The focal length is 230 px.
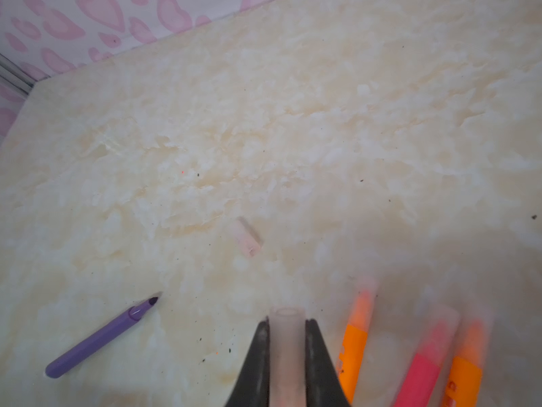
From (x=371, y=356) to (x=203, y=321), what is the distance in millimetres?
142

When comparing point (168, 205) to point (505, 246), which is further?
point (168, 205)

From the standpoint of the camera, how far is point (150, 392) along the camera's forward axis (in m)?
0.20

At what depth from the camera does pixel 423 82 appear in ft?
0.74

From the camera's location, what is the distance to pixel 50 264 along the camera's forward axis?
300 millimetres

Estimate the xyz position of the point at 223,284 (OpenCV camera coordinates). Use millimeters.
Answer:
(-43, 71, 216)

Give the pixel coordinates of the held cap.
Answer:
[286, 352]

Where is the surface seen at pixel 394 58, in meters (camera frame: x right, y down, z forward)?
(0.140, -0.153, 0.249)

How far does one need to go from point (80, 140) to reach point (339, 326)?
451mm

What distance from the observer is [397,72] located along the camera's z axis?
0.24 m

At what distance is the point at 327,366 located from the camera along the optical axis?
67mm

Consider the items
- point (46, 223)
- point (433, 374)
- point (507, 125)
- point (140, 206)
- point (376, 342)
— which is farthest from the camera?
point (46, 223)

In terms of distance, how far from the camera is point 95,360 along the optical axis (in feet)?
0.75

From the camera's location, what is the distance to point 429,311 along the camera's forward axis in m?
0.16

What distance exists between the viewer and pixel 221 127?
29.4 cm

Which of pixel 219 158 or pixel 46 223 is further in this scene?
pixel 46 223

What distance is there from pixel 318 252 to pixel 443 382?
4.46 inches

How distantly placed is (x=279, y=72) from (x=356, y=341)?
293 millimetres
